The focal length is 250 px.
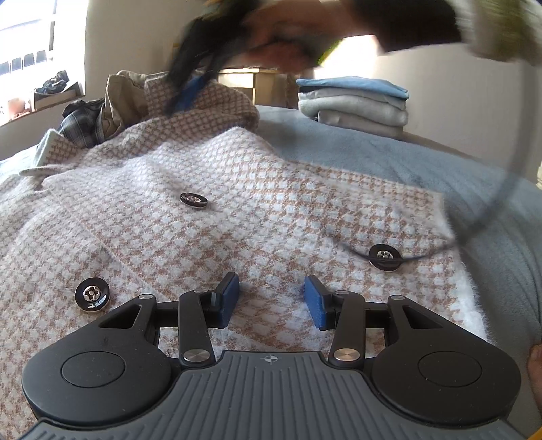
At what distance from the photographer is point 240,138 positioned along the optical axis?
33.3cm

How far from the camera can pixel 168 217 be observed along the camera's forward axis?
0.199 m

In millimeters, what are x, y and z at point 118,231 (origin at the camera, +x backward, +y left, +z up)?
(-180, 125, -7)

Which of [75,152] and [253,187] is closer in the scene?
[253,187]

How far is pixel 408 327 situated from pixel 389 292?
9.3 centimetres

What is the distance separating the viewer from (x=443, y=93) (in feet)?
3.994

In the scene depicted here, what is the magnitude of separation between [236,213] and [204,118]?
0.262 m

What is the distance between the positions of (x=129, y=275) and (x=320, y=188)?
0.191 metres

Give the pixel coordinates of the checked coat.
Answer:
(237, 210)

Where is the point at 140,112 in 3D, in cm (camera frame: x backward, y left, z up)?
(-39.6, 24.6, 20.6)

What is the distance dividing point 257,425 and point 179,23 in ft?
7.800

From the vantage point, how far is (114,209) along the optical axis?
204mm

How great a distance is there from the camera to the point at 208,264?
0.161 metres

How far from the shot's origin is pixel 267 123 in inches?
22.26

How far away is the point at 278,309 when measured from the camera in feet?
0.459

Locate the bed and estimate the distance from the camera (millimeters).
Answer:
(423, 169), 388 millimeters

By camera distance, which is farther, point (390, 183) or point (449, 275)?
point (390, 183)

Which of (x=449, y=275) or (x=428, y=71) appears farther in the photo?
(x=428, y=71)

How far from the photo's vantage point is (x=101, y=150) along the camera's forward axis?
1.074 ft
